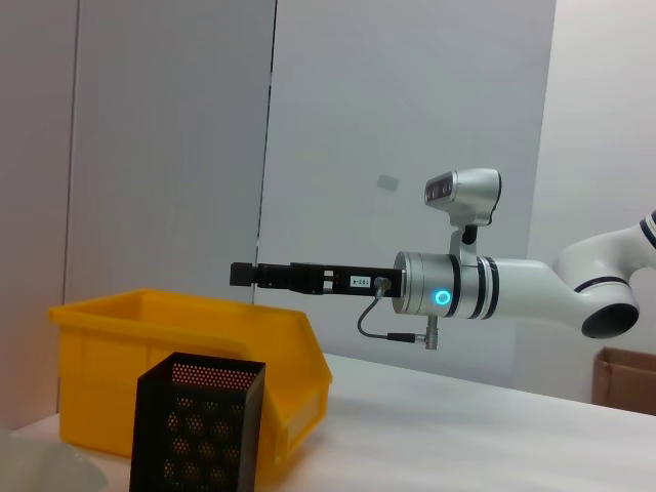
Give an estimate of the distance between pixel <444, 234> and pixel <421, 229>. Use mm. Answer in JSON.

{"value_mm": 33}

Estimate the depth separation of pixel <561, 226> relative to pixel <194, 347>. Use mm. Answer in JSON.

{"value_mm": 2130}

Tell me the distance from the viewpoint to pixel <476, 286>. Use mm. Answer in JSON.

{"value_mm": 588}

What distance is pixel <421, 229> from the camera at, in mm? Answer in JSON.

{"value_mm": 911}

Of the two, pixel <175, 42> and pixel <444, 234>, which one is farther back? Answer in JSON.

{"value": "pixel <444, 234>"}

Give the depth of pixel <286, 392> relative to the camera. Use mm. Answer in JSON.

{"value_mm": 603}

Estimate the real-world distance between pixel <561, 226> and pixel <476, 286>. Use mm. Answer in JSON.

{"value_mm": 2211}

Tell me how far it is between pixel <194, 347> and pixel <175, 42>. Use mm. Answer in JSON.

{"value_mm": 409}

